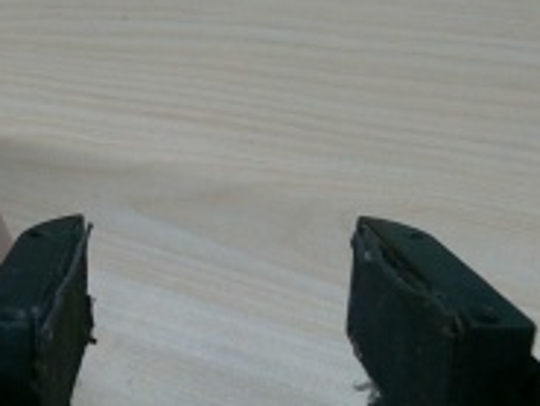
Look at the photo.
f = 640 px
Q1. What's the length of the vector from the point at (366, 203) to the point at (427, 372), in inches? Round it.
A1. 6 in.

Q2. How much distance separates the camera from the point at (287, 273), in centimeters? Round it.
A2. 21 cm.

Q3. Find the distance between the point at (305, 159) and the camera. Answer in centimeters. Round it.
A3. 25 cm.

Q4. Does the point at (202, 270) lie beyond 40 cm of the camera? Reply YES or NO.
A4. NO.

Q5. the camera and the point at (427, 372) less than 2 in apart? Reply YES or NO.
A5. NO.

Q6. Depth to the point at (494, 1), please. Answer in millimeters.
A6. 319 mm.

